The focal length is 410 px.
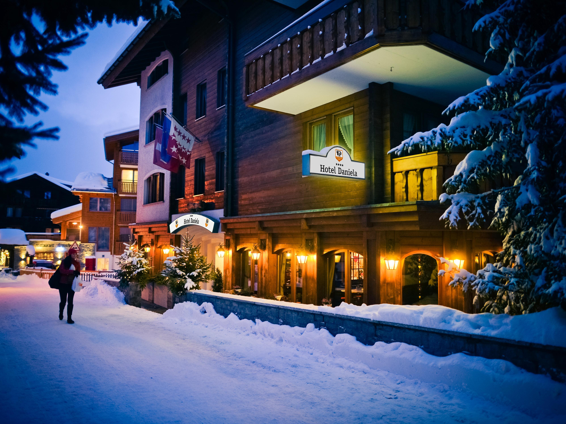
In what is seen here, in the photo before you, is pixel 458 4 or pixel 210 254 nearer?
pixel 458 4

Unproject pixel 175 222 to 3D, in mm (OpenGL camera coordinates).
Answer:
(-5124, -511, -19365)

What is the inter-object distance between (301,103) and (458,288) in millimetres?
7006

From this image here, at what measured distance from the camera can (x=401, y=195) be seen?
1078 cm

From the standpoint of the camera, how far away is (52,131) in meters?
3.62

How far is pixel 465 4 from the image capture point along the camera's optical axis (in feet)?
23.3

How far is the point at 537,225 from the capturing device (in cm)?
631

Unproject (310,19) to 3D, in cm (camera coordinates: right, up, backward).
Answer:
(72, 510, -1086)

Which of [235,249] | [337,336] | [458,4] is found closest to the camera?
[337,336]

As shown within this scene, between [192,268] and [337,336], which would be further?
[192,268]

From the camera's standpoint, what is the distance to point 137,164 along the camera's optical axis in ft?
130

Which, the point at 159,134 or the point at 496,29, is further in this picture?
the point at 159,134

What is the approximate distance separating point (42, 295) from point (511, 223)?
20.3 meters

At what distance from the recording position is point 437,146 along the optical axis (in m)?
7.32

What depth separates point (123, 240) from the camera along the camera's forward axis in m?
41.2

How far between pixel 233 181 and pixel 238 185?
456mm

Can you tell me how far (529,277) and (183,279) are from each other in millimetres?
10356

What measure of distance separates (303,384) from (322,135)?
27.8ft

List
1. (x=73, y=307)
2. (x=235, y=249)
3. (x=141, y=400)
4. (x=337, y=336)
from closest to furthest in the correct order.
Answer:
(x=141, y=400)
(x=337, y=336)
(x=73, y=307)
(x=235, y=249)

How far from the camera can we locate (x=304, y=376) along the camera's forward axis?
689cm

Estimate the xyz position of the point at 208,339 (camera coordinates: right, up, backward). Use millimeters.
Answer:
(-1769, -3017, -9665)

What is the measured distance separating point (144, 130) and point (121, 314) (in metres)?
14.2

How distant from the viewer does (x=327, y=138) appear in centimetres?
1279
